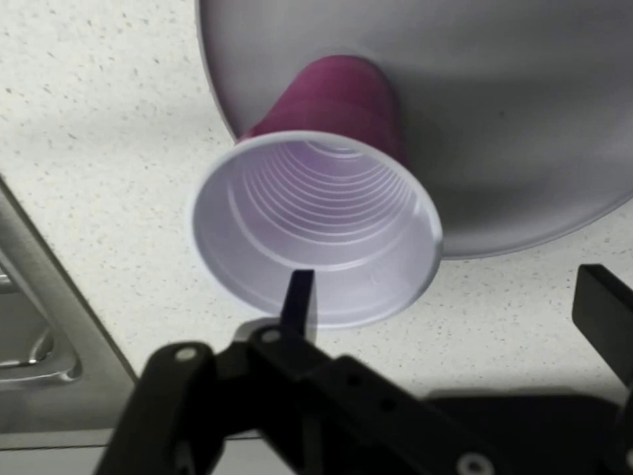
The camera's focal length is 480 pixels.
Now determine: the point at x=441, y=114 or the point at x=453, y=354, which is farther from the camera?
The point at x=453, y=354.
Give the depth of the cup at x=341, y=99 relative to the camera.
184 mm.
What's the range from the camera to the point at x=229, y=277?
196 mm.
